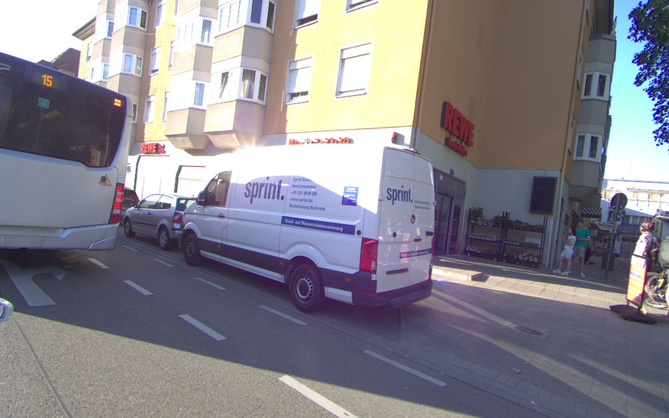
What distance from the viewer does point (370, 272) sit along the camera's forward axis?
454 centimetres

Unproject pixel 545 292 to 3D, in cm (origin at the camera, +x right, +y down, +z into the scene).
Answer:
(482, 163, 792)

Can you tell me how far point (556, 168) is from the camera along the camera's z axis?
42.8ft

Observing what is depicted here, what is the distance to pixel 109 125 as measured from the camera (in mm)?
5686

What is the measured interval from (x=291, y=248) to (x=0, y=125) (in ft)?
13.6

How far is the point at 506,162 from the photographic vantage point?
14.1 m

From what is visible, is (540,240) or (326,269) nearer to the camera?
(326,269)

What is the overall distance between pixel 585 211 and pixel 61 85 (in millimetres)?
30223

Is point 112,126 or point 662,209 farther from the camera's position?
point 662,209

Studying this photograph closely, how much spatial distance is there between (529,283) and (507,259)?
4.65 metres

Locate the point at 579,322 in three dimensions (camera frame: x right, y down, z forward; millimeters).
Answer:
(4145, 1711, 5863)

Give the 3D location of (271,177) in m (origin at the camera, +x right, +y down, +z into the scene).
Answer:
(-1.12, -0.68, 5.95)

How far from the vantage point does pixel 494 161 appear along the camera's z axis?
14423 millimetres

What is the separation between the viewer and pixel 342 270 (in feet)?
15.8

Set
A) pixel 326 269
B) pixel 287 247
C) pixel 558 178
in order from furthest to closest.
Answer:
1. pixel 558 178
2. pixel 287 247
3. pixel 326 269

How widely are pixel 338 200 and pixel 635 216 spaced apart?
202 feet

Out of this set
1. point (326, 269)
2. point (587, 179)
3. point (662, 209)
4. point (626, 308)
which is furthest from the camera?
point (662, 209)

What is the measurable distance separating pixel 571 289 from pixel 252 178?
322 inches

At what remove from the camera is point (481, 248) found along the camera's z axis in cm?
1461

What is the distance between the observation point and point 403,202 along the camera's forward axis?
495 centimetres

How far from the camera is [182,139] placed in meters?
16.1

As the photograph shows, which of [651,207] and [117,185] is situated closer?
[117,185]

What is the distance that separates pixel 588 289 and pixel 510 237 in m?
5.19
